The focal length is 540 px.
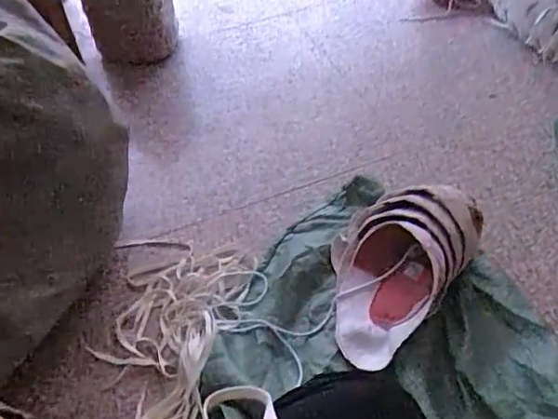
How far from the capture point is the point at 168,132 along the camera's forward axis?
3.505 ft

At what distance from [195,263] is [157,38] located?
54.9cm

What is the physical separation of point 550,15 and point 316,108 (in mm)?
470

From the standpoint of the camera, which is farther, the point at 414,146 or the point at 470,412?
the point at 414,146

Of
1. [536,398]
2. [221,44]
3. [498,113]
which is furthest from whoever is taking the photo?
[221,44]

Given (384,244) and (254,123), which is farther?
(254,123)

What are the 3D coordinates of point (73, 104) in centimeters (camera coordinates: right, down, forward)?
(-24.6, -12.6, 65.0)

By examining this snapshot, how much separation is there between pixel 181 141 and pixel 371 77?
0.40 meters

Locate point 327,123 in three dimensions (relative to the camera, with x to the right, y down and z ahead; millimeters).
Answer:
(94, -166, 1043)

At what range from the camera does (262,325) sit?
757 millimetres

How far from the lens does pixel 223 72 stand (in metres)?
1.12

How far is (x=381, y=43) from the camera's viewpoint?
1150 mm

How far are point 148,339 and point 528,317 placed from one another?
1.791ft

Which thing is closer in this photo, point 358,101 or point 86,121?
point 86,121

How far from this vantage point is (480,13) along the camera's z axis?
45.38 inches

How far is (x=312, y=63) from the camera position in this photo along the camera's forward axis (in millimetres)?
1101

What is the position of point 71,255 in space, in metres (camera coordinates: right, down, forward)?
(-0.324, 0.072, 0.843)

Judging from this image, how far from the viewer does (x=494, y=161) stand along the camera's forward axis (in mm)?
942

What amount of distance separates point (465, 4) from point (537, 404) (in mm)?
839

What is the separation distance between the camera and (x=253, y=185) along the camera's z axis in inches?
37.86

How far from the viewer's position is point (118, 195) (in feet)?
2.65

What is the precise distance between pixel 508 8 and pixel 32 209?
3.087 ft

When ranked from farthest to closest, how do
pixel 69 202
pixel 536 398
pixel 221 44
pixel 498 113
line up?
pixel 221 44 → pixel 498 113 → pixel 69 202 → pixel 536 398
